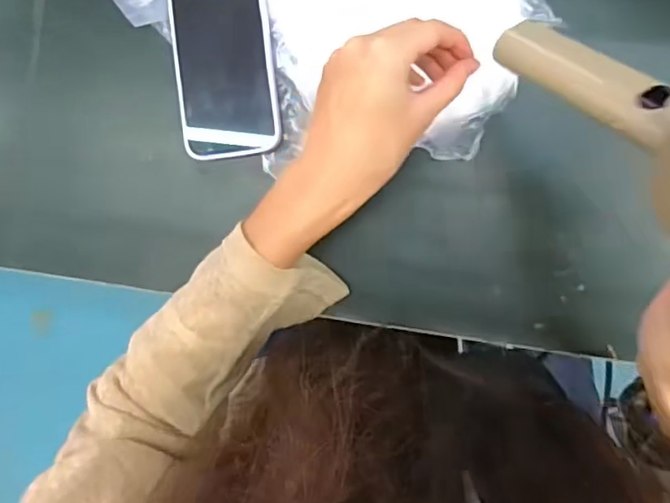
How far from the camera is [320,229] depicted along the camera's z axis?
1.098 ft

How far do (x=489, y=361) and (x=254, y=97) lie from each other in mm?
272

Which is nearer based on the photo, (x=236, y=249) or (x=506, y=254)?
(x=236, y=249)

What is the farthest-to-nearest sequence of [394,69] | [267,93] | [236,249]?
1. [267,93]
2. [236,249]
3. [394,69]

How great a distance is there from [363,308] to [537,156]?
0.215 m

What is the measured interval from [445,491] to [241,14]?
0.335 m

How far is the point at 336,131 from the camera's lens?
12.57 inches

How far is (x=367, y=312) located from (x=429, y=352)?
62 millimetres

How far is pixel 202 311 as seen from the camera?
0.360 meters

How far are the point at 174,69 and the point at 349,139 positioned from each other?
188 millimetres

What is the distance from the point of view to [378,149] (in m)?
0.322

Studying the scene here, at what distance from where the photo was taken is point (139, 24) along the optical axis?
41.1cm

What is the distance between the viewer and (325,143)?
32.5 centimetres

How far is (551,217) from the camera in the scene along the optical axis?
20.19 inches

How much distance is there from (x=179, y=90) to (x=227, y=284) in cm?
17.1

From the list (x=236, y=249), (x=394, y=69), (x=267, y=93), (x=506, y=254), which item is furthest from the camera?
(x=506, y=254)

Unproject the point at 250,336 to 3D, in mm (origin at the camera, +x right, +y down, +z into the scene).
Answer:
(-54, 50, 369)

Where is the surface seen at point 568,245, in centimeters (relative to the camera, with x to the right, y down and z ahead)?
(19.9, -0.9, 50.5)

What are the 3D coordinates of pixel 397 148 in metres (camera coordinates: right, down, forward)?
(0.036, -0.061, 0.327)

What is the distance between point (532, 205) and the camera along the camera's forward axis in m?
0.517

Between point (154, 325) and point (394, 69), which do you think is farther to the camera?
point (154, 325)

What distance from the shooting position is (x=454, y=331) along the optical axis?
0.452 metres

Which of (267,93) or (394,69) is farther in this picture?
(267,93)
